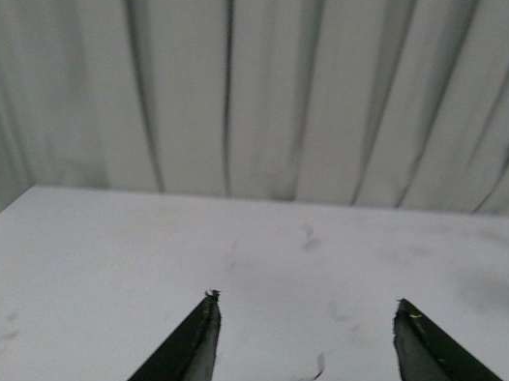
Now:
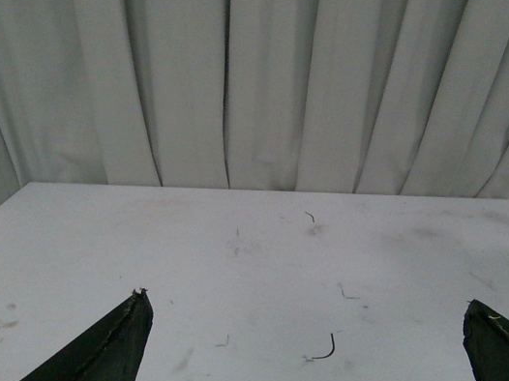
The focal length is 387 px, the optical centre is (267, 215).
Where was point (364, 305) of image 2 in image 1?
[354, 326]
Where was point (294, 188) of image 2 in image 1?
[293, 198]
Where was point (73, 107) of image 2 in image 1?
[76, 114]
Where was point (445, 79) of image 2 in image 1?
[447, 100]
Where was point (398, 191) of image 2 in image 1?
[396, 206]
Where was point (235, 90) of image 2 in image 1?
[237, 103]
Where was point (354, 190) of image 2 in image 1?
[353, 203]
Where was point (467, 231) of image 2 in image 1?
[462, 250]
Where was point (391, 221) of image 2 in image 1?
[387, 237]
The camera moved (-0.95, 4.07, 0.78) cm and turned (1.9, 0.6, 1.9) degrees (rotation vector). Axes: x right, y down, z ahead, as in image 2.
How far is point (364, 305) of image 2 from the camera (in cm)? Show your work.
Match in image 1: (354, 326)
Lens distortion: small
Corrected for the turn = (354, 326) rotated by (-1.9, -0.6, -1.9) degrees = (354, 337)
Shift in y = 337 - 305 = 32 px
Pixels from centre = 337 - 215 = 122 px
Depth = (focal length * move down - pixels from centre * move ahead) / shift = (387 * 4.07 - 122 * 0.78) / 32 = (1575.09 - 95.16) / 32 = 1479.93 / 32 = 46.2 cm
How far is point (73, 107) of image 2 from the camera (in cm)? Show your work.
Match in image 1: (76, 114)
Lens distortion: small
Corrected for the turn = (76, 114) rotated by (-1.9, -0.6, -1.9) degrees = (69, 134)
Shift in y = 134 - 107 = 27 px
Pixels from centre = 134 - 215 = -81 px
Depth = (focal length * move down - pixels from centre * move ahead) / shift = (387 * 4.07 - (-81) * 0.78) / 27 = (1575.09 - (-63.18)) / 27 = 1638.27 / 27 = 60.7 cm
